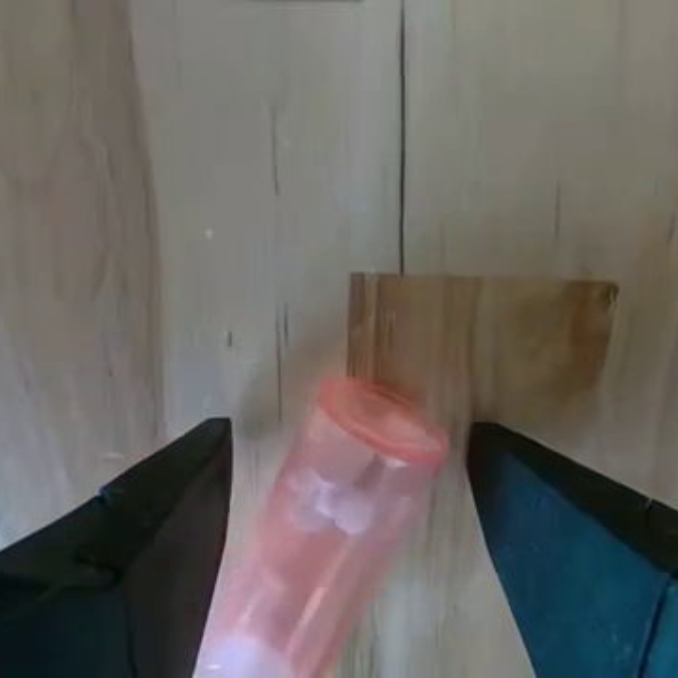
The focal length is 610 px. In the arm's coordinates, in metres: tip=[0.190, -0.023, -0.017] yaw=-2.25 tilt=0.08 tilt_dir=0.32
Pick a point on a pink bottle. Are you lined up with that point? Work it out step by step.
Pink bottle: at (315, 548)
Where the gripper would land: (365, 450)
Error right in the image ≈ -0.009 m
Error up in the image ≈ -0.019 m
Image right, in the arm's axes = (cos(yaw), sin(yaw)) = (cos(-2.25), sin(-2.25)) = (-0.628, -0.778)
Image up, in the arm's axes = (-sin(yaw), cos(yaw)) = (0.778, -0.628)
Move = error right * image right + error up * image up = -0.009 * (-0.628, -0.778) + (-0.019) * (0.778, -0.628) = (-0.009, 0.019) m
Target = tip + move = (0.190, -0.023) + (-0.009, 0.019) = (0.181, -0.004) m
Distance to move = sqrt((-0.009)^2 + 0.019^2) = 0.021 m
Lined up (within 0.02 m)? 0.021 >= 0.02, so no
